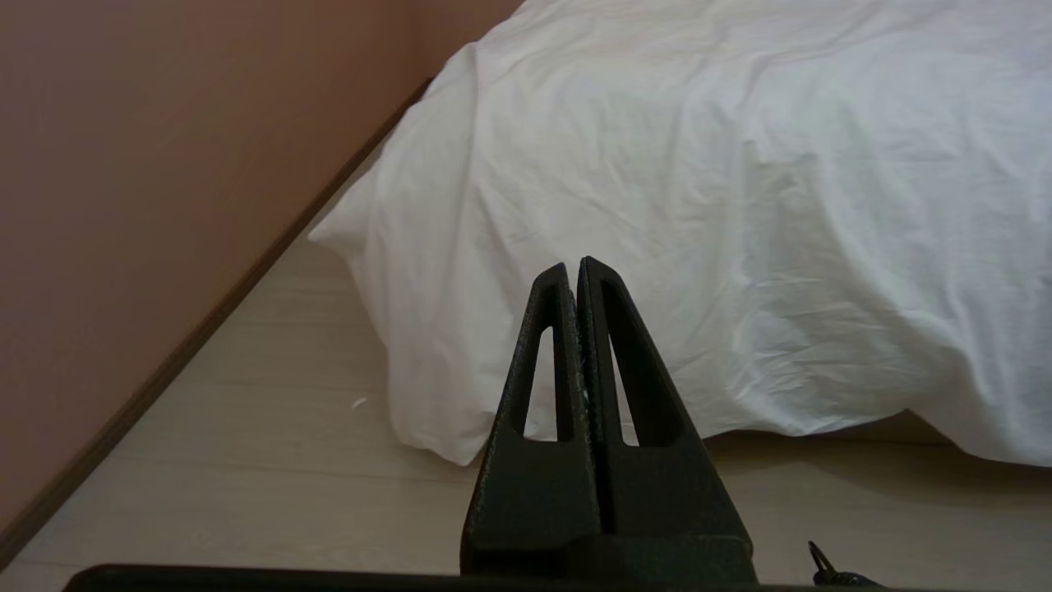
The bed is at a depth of 57.0 cm.
